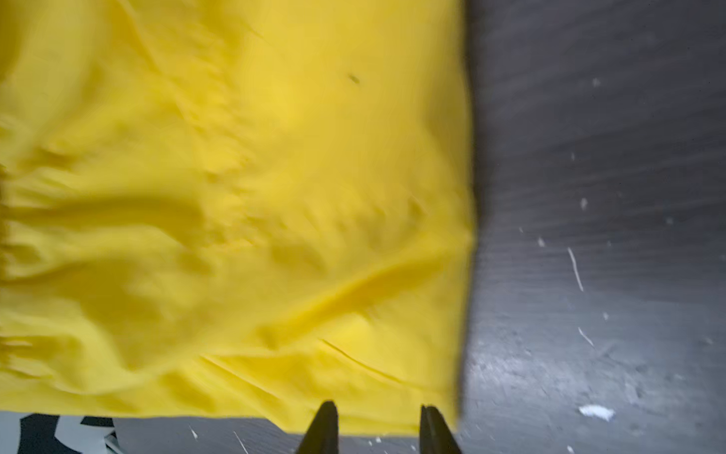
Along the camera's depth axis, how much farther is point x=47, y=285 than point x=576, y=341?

~52 mm.

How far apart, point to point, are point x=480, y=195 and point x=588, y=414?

~97 mm.

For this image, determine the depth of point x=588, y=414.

~135 mm.

